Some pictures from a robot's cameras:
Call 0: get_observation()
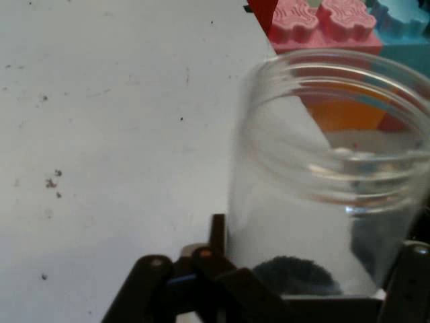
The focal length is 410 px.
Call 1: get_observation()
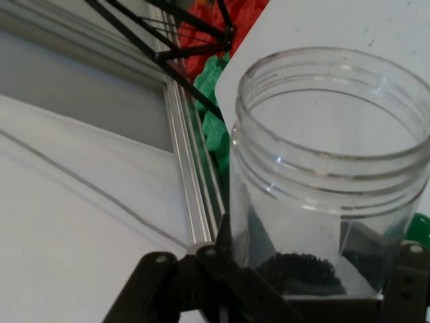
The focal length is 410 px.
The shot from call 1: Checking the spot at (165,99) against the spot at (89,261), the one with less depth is the spot at (89,261).
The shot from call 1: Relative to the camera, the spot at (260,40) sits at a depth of 28 inches.
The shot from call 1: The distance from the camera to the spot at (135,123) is 37 inches.
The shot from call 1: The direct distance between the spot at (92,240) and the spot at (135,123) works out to 15 inches.
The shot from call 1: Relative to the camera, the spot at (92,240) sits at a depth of 25 inches.
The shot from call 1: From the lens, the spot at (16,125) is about 29 inches away.
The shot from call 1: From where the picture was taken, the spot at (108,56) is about 41 inches away.
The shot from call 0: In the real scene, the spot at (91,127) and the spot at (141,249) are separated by 5 inches, point to point.
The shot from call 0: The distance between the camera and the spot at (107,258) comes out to 11 inches.
